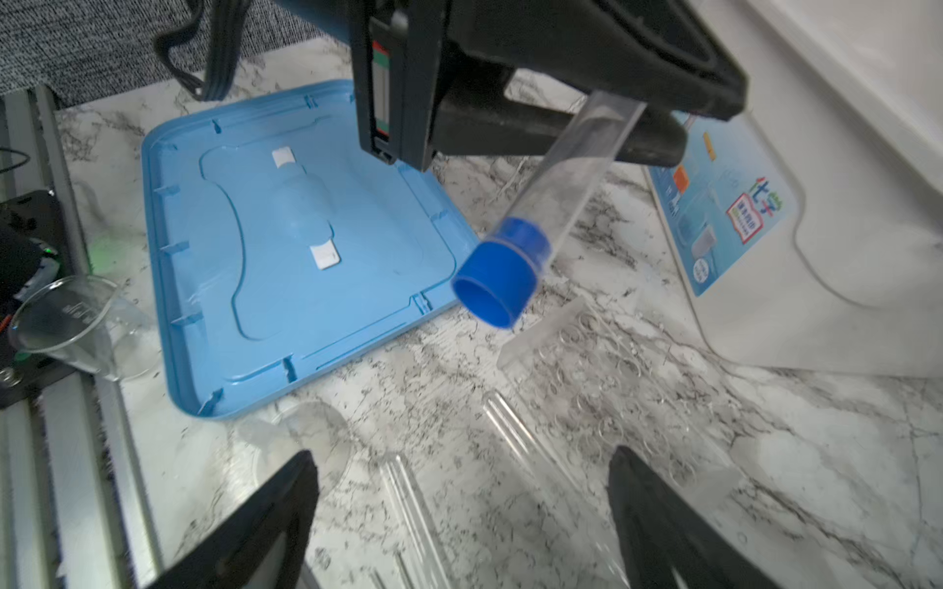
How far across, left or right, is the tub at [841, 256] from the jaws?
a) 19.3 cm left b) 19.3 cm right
b) 19.3 cm right
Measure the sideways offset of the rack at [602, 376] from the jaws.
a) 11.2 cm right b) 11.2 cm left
a) 11.2 cm right
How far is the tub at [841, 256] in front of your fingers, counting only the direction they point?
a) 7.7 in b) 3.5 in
b) 3.5 in
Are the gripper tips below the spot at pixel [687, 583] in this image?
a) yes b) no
b) no
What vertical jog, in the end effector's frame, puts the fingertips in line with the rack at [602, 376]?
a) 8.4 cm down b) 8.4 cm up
a) 8.4 cm down
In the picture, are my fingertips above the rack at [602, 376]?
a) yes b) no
b) no
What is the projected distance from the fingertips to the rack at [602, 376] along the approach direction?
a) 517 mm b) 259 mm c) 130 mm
c) 130 mm
